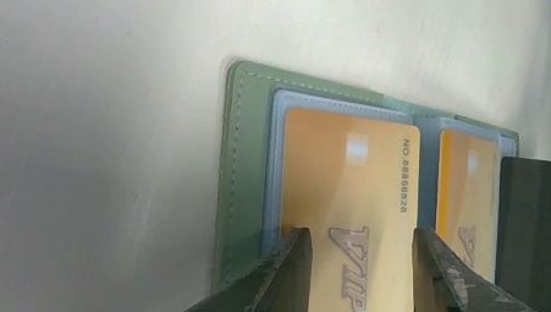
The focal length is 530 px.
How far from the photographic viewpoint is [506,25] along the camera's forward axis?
0.239m

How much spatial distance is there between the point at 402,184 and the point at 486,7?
0.345 feet

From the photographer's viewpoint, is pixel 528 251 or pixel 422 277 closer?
pixel 422 277

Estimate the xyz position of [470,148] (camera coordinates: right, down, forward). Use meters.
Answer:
(0.075, -0.003, 0.195)

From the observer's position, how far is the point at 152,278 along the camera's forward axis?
0.440 ft

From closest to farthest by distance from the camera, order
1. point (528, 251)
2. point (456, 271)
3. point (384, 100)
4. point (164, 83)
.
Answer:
point (456, 271), point (164, 83), point (384, 100), point (528, 251)

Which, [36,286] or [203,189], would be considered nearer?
[36,286]

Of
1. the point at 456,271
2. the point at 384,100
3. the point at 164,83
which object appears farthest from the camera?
the point at 384,100

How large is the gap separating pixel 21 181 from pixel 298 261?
0.060 meters

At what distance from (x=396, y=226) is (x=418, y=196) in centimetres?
1.4

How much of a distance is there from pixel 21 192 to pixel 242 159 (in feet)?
0.163

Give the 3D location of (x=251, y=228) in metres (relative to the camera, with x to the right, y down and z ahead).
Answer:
(-0.006, 0.019, 0.143)

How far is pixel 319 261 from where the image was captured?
155 mm

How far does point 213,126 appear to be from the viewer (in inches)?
5.66

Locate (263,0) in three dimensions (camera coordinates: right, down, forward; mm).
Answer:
(-3, -44, 154)

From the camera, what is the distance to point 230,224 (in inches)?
5.51

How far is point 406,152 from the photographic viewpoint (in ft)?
0.588

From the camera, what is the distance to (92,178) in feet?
0.414

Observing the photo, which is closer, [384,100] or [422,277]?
[422,277]

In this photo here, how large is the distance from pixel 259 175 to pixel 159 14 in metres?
0.047

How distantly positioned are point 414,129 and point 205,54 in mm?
76

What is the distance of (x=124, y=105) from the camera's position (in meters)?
0.131

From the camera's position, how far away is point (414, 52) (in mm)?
196
